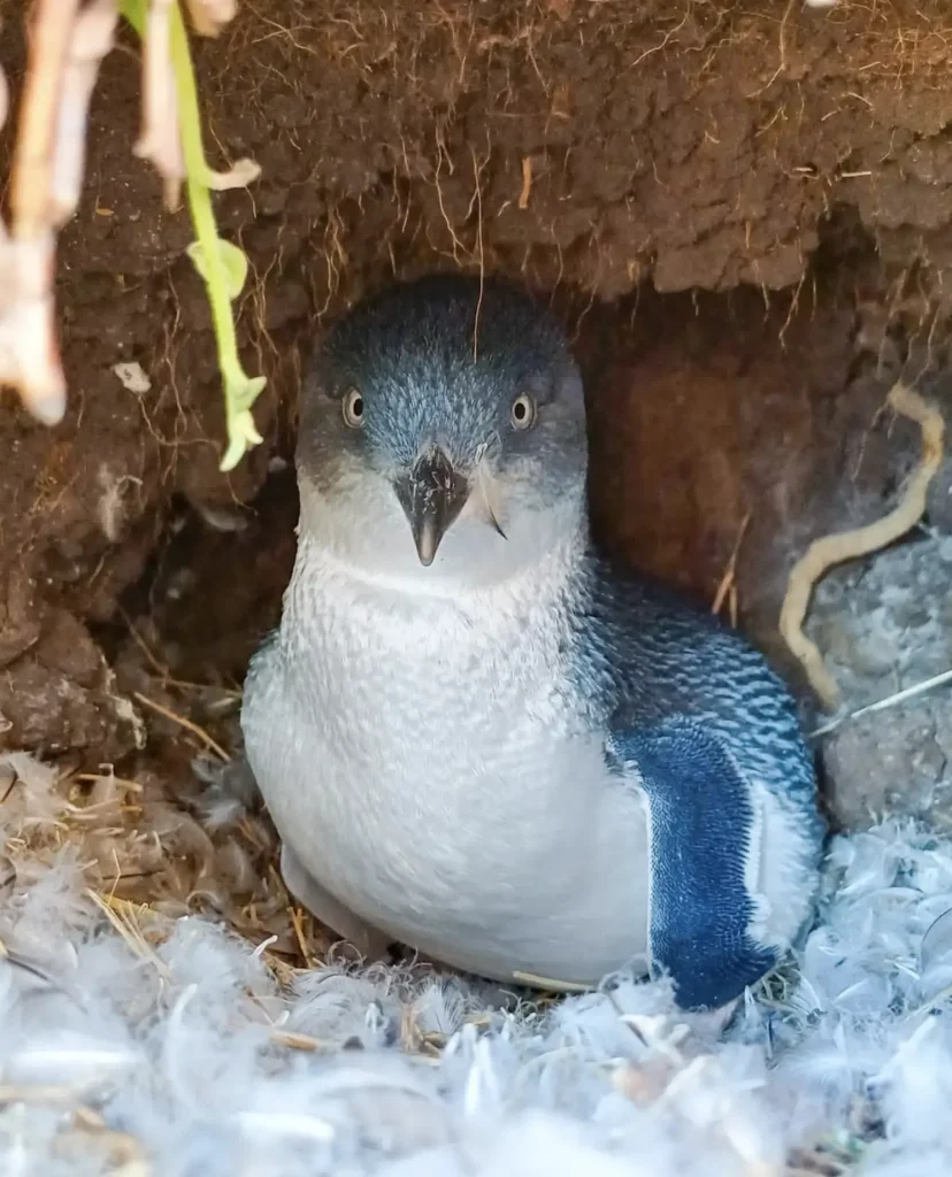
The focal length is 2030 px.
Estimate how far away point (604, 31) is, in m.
0.622
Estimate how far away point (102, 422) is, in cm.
66.1
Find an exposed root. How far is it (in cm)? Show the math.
Location: (860, 543)
Endpoints: (799, 660), (934, 406)
Span in pixels = √((934 - 799)² + (660 - 406)²) = 288 px
Real span ≈ 10.4 cm
Distance from the camera = focal length · real span / span in pixels = 2030 · 10.4 / 288 = 73.3 cm
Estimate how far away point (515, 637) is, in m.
0.625
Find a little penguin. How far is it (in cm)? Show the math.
Location: (512, 681)
Endpoints: (342, 322), (683, 1004)
Span in pixels = √((683 - 342)² + (1004 - 322)²) = 762 px
Real span ≈ 23.5 cm
Distance from the camera = focal length · real span / span in pixels = 2030 · 23.5 / 762 = 62.6 cm
